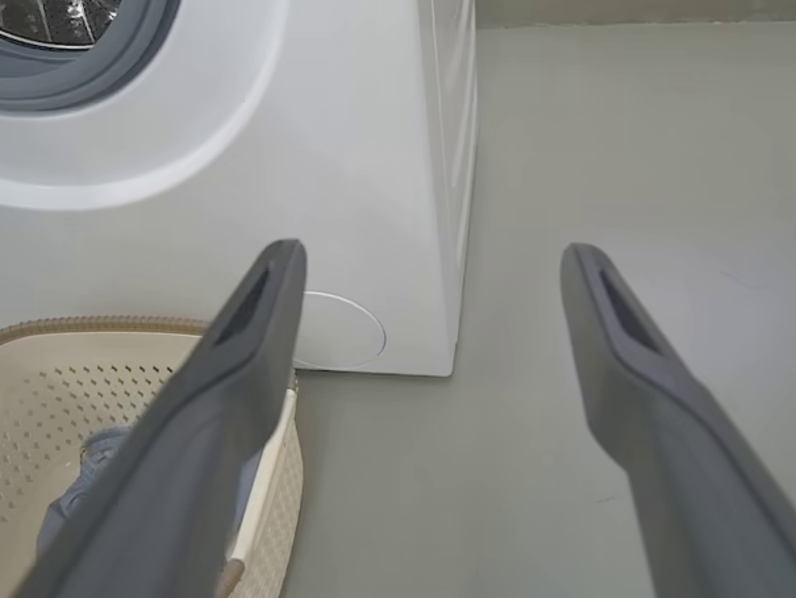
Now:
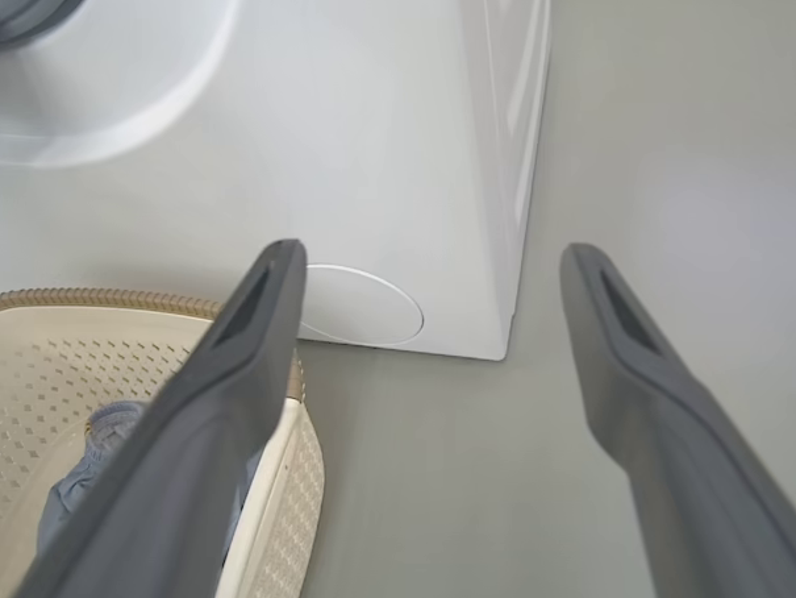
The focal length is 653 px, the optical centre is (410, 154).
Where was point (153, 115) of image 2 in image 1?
[179, 165]
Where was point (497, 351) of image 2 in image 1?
[447, 370]
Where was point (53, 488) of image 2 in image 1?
[51, 504]
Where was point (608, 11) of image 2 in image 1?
[525, 102]
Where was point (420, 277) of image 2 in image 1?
[383, 299]
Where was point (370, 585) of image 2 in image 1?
[342, 567]
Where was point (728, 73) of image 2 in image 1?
[621, 152]
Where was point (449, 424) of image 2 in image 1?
[404, 434]
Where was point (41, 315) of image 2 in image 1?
[52, 344]
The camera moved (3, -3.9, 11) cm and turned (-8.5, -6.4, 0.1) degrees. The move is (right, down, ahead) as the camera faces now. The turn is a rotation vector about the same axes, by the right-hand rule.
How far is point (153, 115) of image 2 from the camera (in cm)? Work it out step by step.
In image 1: (179, 165)
Lens distortion: small
Corrected for the turn = (179, 165) rotated by (8.5, 6.4, -0.1) degrees = (257, 69)
Shift in x = 257 − 153 = 104 px
Pixels from centre = 257 − 410 = -153 px
Depth = (focal length × move right − pixels from centre × move ahead) / shift = (653 × 3 − (-153) × 11) / 104 = (1959 − (-1683)) / 104 = 3642 / 104 = 35.0 cm
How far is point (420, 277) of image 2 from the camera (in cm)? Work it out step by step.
In image 1: (383, 299)
Lens distortion: small
Corrected for the turn = (383, 299) rotated by (8.5, 6.4, -0.1) degrees = (456, 200)
Shift in y = 200 − 277 = -77 px
Pixels from centre = 200 − 154 = 46 px
Depth = (focal length × move down − pixels from centre × move ahead) / shift = (653 × (-3.9) − 46 × 11) / (-77) = (-2546.7 − 506) / (-77) = -3052.7 / (-77) = 39.6 cm
